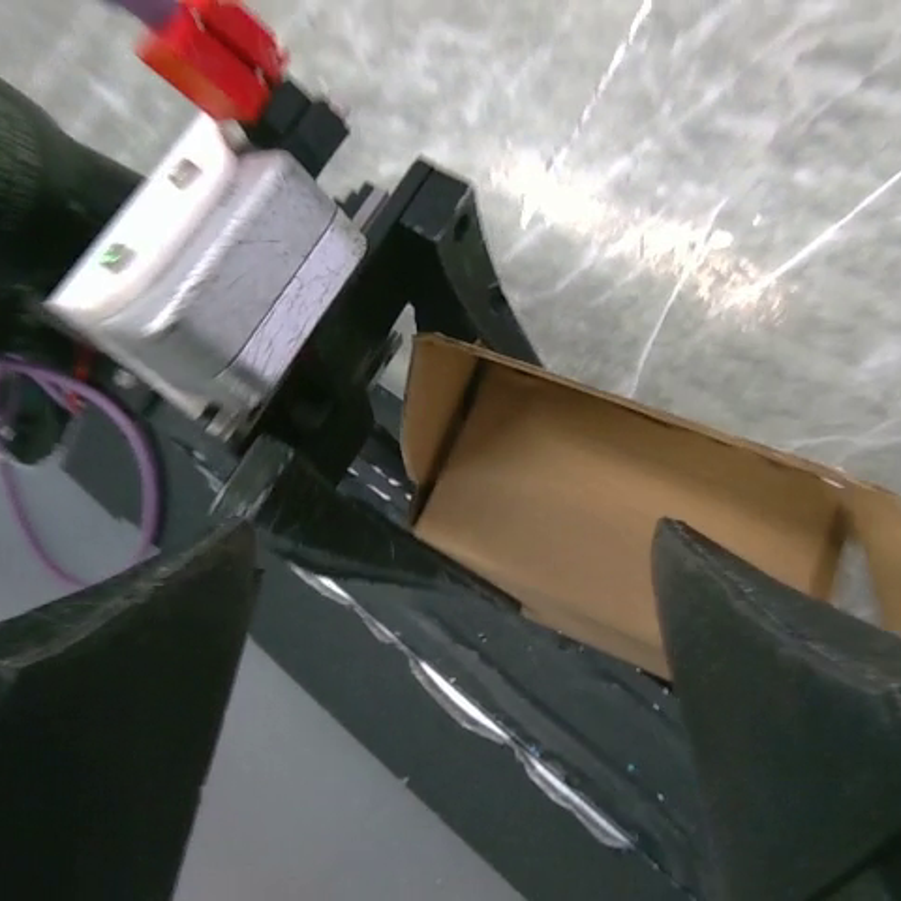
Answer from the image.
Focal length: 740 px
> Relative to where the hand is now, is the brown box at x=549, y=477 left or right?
right
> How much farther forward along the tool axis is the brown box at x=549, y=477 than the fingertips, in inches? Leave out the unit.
1.7
